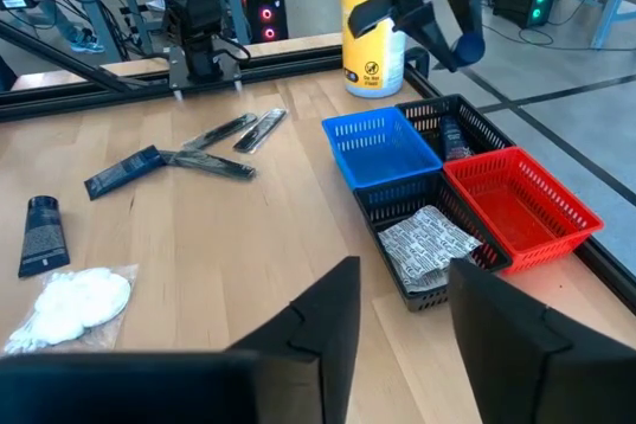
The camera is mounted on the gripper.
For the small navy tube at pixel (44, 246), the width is 42 millimetres.
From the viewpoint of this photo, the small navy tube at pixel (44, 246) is 424 millimetres away.
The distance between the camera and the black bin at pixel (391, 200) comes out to 462 millimetres.
